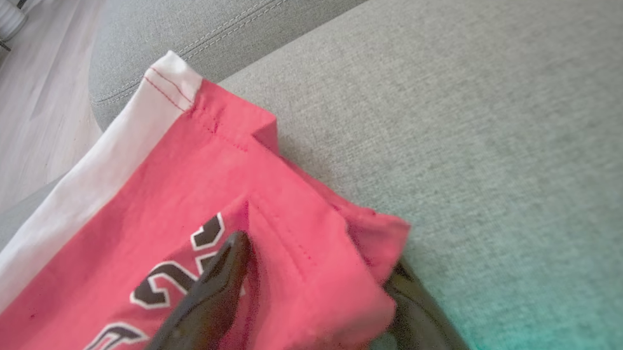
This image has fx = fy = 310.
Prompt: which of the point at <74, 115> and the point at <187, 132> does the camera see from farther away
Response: the point at <74, 115>

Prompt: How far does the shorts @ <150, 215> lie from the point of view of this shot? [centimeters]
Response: approximately 12.7 cm

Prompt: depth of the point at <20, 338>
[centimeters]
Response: approximately 11.2 cm

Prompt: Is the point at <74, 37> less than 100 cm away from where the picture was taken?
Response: nope

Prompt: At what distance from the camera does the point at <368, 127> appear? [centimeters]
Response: approximately 12.2 cm

